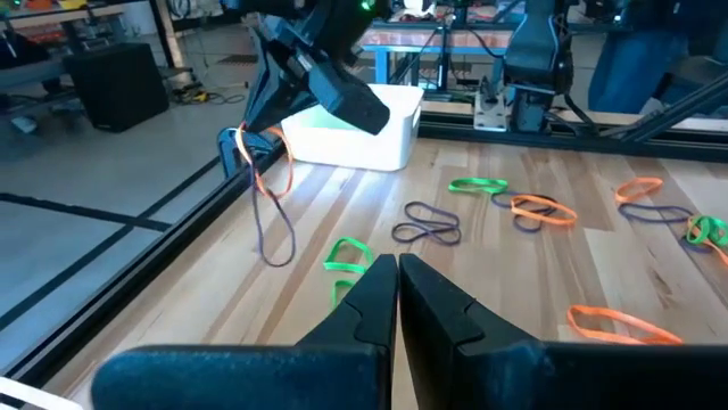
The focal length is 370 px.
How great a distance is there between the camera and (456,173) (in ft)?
1.664

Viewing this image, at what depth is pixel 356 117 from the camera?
23.3cm

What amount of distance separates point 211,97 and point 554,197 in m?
3.783

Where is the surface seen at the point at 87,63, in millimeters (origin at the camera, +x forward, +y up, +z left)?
(2701, 1075, 2072)

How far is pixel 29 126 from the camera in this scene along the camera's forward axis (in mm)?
2849

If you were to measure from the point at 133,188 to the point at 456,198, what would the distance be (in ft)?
7.641

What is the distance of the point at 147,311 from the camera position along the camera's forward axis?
1.051 feet

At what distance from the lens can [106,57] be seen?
277.2cm

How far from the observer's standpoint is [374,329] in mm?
62

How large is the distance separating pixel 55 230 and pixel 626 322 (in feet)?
7.850

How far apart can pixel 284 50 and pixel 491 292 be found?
263 millimetres

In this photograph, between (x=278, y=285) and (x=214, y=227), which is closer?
(x=278, y=285)

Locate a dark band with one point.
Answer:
(270,193)

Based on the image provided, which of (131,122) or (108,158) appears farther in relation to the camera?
(131,122)

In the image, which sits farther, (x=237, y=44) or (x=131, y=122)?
(x=237, y=44)

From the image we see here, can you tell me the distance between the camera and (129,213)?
1.987 metres

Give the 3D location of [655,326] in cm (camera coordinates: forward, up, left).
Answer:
(28.2, -9.1, -22.4)

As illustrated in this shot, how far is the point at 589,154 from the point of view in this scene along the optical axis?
1.781ft
